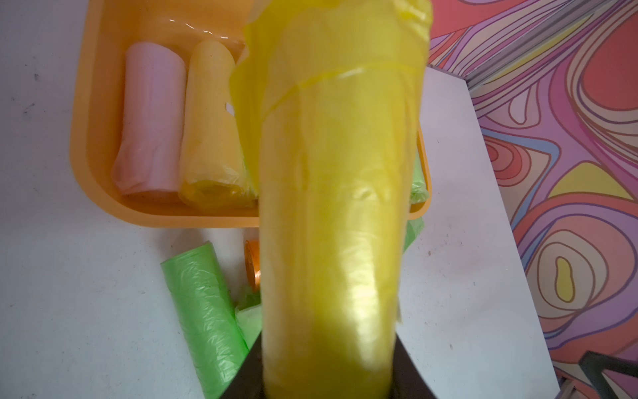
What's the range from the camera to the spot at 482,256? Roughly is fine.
18 inches
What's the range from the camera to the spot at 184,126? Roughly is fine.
8 inches
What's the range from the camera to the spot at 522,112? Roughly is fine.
22 inches
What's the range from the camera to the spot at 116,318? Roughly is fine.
7 inches
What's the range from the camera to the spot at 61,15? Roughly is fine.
8 inches
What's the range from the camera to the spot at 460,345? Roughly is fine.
14 inches
